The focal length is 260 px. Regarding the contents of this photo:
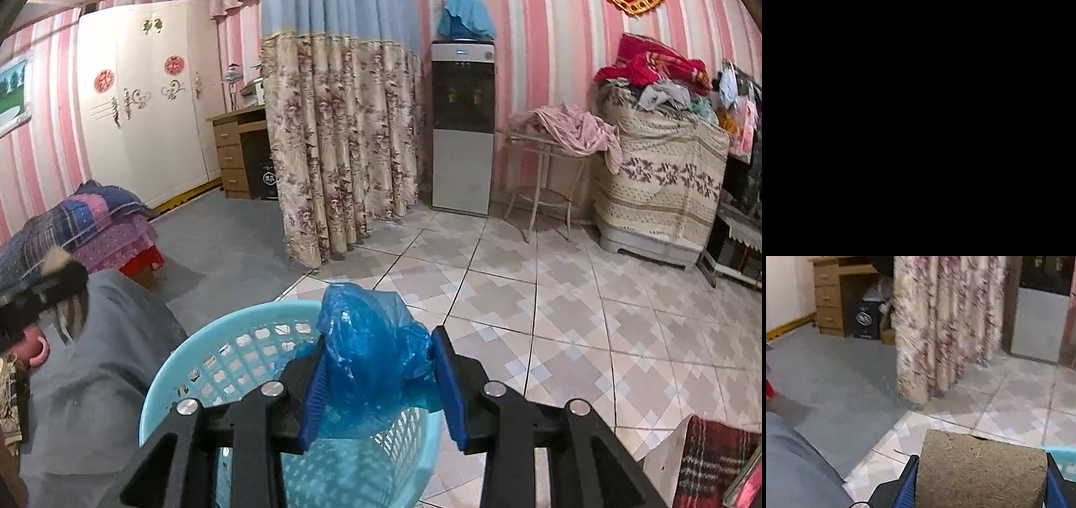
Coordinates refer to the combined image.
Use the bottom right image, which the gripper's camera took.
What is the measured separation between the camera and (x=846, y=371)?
1641mm

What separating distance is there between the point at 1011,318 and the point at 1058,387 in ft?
2.18

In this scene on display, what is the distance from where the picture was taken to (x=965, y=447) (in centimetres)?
10.2

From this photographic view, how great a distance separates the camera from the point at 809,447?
368mm

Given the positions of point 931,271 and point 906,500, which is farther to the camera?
point 931,271

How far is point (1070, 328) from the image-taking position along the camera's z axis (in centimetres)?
168.2

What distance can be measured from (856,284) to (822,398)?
1.18 metres

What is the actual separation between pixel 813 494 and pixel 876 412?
97.3 centimetres

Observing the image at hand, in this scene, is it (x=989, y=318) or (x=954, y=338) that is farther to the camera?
(x=989, y=318)

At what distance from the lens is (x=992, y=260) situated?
1255 mm

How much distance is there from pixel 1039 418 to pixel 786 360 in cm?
188.9

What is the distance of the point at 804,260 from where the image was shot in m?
2.46

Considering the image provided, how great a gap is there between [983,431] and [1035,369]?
739 millimetres

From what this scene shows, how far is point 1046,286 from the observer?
57.06 inches

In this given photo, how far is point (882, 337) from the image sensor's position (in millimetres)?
2027

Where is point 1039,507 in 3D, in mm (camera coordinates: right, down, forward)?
(45, 50, 86)

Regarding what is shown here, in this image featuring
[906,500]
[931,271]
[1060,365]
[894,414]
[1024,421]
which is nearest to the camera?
[906,500]

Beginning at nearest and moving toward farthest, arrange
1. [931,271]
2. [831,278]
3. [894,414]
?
[931,271], [894,414], [831,278]

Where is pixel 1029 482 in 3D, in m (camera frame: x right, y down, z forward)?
(0.041, 0.039, 0.088)

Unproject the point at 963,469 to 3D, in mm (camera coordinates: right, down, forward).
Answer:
(16, 34, 96)

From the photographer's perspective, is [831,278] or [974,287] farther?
[831,278]

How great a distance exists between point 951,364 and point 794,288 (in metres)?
2.21

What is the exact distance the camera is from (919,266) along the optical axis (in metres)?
0.88
